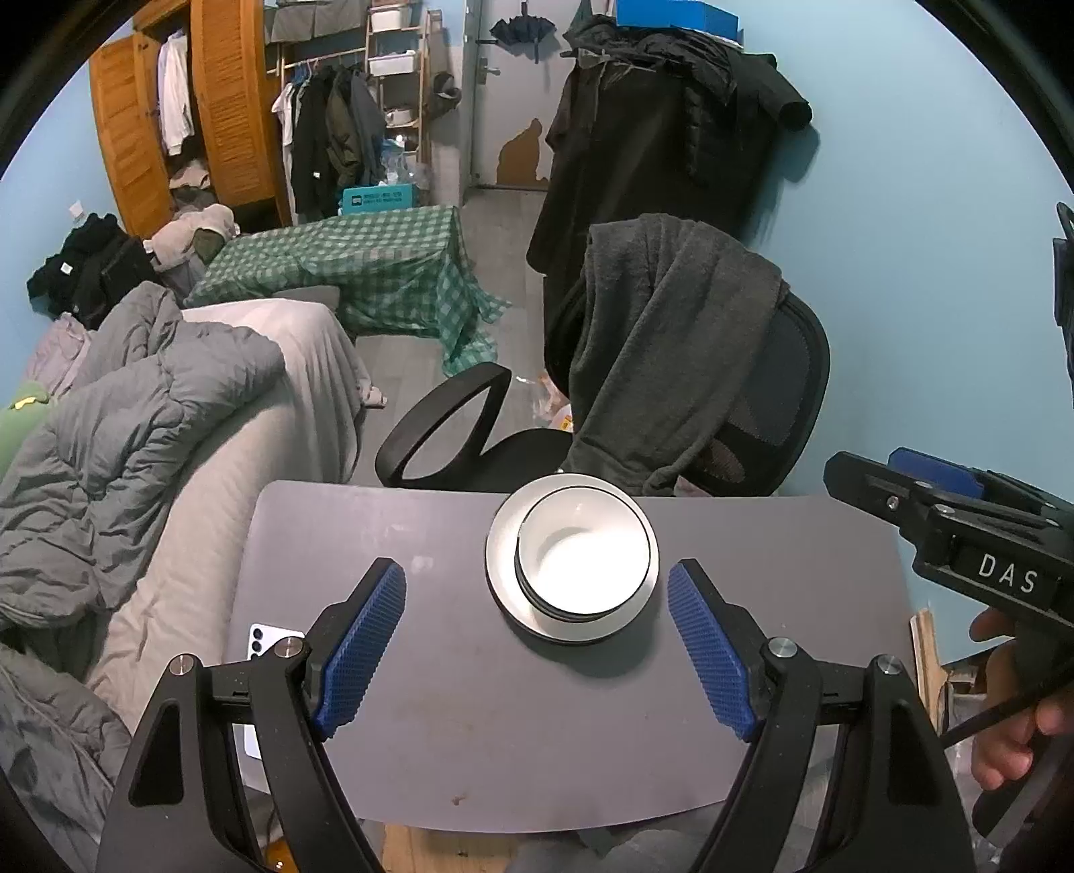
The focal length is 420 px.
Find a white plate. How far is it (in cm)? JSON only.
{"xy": [501, 571], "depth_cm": 37.3}
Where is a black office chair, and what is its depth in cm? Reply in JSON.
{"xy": [786, 397], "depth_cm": 50.2}
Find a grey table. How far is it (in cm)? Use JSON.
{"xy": [538, 753], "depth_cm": 32.3}
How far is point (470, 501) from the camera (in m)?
0.460
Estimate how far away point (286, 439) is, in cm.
82.3
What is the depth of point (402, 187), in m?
1.451
